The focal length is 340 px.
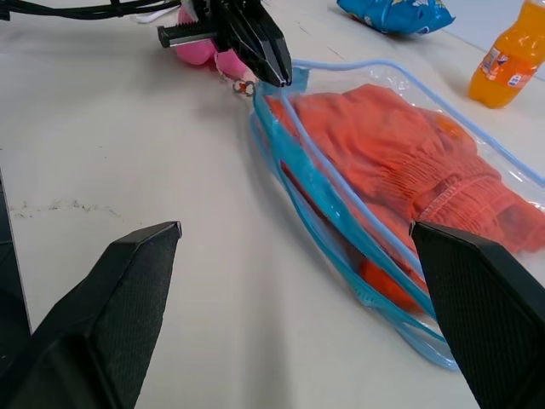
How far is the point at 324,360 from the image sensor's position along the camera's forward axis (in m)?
0.168

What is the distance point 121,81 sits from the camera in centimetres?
30.9

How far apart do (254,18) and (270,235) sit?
153 millimetres

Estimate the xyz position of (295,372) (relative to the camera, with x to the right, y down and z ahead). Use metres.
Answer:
(0.013, 0.082, 0.161)

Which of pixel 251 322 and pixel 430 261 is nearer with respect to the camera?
pixel 430 261

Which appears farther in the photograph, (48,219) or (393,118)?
(393,118)

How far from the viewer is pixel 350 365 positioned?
16.9 cm

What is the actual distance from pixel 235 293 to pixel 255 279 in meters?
0.014

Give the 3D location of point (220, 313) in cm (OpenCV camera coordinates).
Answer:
(-2.5, 5.7, 17.5)

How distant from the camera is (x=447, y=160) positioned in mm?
242

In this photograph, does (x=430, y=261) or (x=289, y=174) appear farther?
(x=289, y=174)

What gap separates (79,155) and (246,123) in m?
0.137

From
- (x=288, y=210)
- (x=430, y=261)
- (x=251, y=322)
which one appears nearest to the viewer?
(x=430, y=261)

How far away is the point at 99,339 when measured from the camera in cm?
5.6

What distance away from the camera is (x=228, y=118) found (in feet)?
0.989

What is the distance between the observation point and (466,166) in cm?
24.2

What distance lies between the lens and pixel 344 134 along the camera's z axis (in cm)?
25.4

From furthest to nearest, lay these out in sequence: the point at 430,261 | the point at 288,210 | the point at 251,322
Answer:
1. the point at 288,210
2. the point at 251,322
3. the point at 430,261

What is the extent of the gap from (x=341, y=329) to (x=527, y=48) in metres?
0.439

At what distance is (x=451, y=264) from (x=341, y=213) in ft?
0.390

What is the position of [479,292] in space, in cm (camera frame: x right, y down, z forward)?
(4.4, 1.9, 7.0)

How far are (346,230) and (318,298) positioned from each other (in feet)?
0.139

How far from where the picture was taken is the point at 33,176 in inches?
8.41
